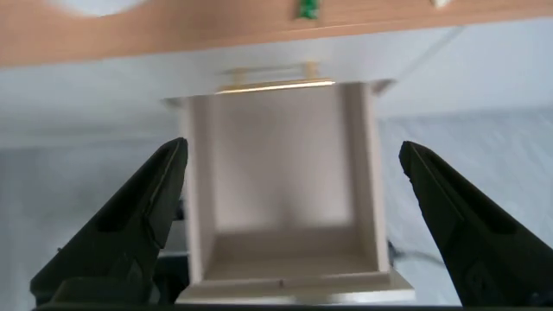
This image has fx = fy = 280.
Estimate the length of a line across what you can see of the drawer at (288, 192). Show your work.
Real size ≈ 33.6 cm
Opposite edges: (188, 196), (381, 190)
Apparent size = √((381 − 188)² + (196 − 190)²) = 193 px
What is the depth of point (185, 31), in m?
0.24
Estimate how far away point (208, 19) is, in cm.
23.9
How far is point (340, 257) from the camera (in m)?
0.61
